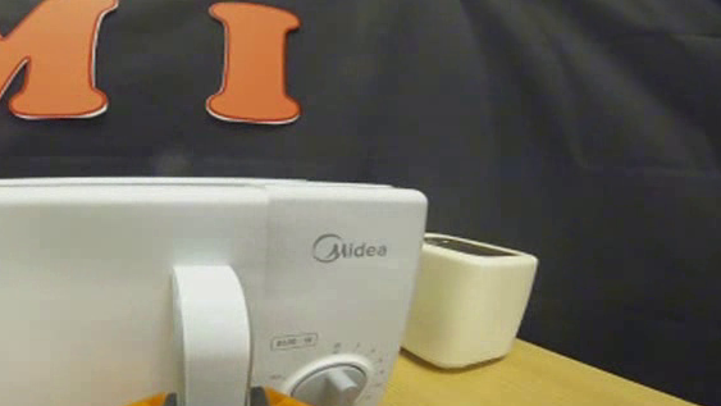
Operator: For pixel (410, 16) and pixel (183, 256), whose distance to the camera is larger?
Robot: pixel (410, 16)
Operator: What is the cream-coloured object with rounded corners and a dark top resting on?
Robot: A wooden table
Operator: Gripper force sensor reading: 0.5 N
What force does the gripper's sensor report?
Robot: The gripper's sensor reports a force of 0.5 N.
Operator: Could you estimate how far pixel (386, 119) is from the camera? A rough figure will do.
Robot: 80 centimetres
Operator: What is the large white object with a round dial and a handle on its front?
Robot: It is a Midea microwave oven.
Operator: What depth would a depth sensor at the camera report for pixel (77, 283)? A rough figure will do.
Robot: 11 centimetres
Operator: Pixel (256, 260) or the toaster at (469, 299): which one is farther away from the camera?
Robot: the toaster at (469, 299)
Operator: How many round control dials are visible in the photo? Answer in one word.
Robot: One
